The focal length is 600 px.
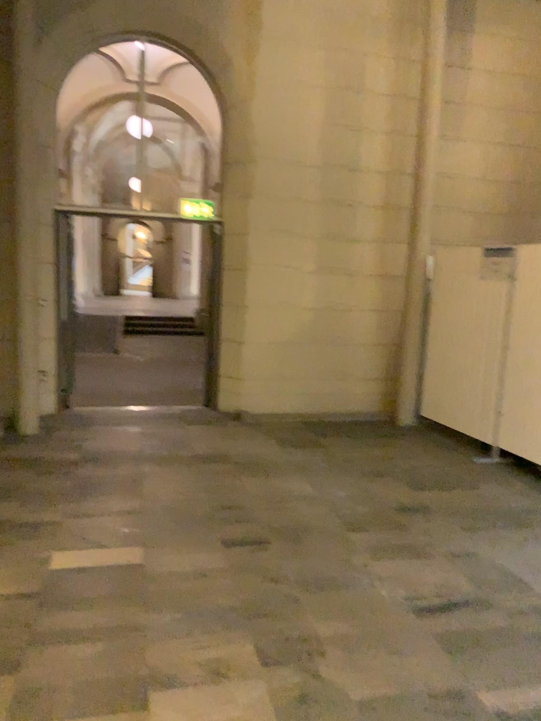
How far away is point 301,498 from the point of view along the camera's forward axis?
14.1 ft

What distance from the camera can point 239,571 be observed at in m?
3.22

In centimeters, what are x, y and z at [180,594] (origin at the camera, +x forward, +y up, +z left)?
(296, -120, 44)

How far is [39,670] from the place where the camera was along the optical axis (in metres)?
2.37

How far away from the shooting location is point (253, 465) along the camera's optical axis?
4.94 meters

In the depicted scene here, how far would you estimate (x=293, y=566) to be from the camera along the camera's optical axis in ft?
10.9

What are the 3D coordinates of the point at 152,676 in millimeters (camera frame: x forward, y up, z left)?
(2359, -1279, 464)

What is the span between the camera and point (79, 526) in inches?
144

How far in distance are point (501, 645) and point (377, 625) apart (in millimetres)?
550

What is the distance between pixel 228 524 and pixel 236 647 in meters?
1.27

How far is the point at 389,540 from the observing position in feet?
12.1

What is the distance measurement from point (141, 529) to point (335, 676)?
65.1 inches

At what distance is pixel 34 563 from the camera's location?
320 centimetres

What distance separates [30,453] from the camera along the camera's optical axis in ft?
16.2

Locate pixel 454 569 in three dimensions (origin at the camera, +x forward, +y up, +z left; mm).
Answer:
(3363, -1220, -1039)
